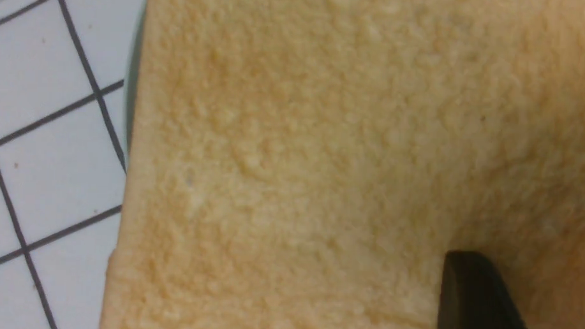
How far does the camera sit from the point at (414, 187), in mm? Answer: around 105 millimeters
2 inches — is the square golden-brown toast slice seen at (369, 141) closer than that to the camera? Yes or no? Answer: no
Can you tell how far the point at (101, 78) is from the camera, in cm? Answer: around 20.9 centimeters
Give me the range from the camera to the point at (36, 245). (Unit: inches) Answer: around 8.6 inches
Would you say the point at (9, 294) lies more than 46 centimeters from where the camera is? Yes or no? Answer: no
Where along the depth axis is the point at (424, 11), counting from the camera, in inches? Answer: around 4.0 inches
